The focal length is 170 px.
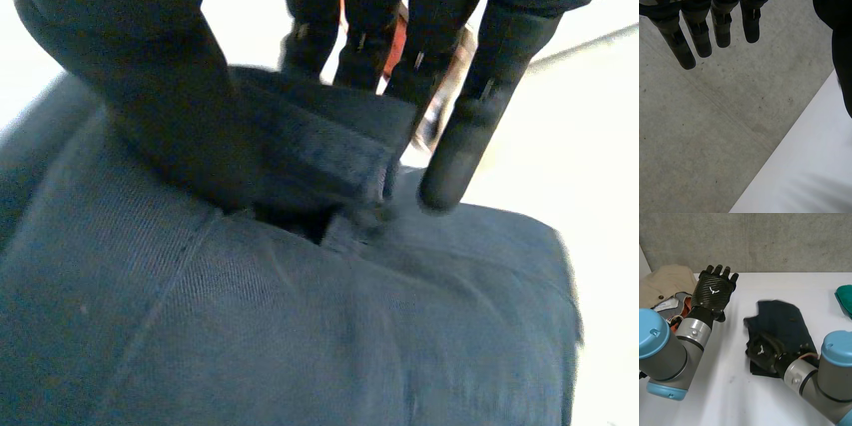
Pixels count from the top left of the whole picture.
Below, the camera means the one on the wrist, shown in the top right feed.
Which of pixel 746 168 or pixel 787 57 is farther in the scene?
pixel 787 57

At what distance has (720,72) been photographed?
675 mm

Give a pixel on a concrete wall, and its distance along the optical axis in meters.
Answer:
[681, 132], 0.610 meters

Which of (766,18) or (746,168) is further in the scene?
(766,18)

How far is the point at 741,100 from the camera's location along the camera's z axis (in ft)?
2.216

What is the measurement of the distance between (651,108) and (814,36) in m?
0.750

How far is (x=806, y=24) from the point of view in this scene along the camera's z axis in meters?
0.802

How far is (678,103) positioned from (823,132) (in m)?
0.481

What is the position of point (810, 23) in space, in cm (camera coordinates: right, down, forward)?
(30.7, -39.4, 80.8)

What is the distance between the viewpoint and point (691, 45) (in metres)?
0.666

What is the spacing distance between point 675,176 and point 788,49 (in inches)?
26.11

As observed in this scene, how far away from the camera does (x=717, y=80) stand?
2.191 feet

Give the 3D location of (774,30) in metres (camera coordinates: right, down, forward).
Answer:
(0.128, -0.335, 0.759)

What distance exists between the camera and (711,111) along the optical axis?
2.113ft

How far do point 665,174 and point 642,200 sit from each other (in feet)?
0.312

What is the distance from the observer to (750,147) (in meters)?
0.651

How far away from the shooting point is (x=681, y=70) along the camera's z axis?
0.646 meters
